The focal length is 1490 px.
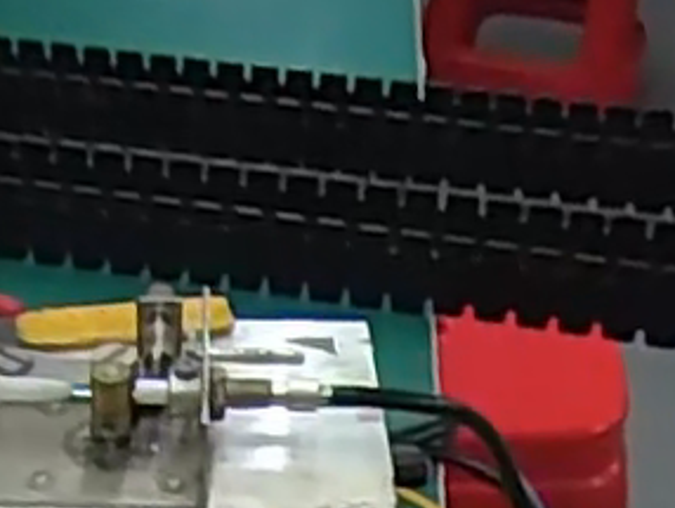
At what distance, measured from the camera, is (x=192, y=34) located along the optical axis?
35.53 inches

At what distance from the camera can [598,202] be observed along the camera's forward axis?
624 millimetres

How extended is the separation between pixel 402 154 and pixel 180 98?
95 mm

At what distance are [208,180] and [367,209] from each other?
0.067m

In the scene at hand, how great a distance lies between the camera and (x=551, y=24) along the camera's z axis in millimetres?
2778

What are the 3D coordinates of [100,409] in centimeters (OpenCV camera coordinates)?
(-5.5, 3.6, 34.4)

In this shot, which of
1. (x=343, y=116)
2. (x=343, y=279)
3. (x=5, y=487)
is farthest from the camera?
(x=343, y=116)

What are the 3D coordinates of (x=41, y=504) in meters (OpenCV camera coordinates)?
(-0.067, 0.057, 0.331)

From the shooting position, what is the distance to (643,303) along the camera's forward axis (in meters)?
0.541

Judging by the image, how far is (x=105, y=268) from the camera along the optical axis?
1.848 ft

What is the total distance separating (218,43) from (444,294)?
403 millimetres

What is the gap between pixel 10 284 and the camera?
0.575 m

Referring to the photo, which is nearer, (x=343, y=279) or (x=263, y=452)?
(x=263, y=452)

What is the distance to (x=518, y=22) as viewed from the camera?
8.848 ft

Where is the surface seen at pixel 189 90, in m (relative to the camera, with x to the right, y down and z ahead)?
(-0.062, -0.068, 0.629)

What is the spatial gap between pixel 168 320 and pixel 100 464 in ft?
0.155

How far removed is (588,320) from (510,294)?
2.9 cm

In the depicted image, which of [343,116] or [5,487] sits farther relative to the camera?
[343,116]

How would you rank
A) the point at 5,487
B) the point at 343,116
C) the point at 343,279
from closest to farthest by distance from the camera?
the point at 5,487
the point at 343,279
the point at 343,116

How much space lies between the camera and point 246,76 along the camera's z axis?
0.660 meters

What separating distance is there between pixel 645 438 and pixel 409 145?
150 mm

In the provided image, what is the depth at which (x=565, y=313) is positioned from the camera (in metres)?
0.548
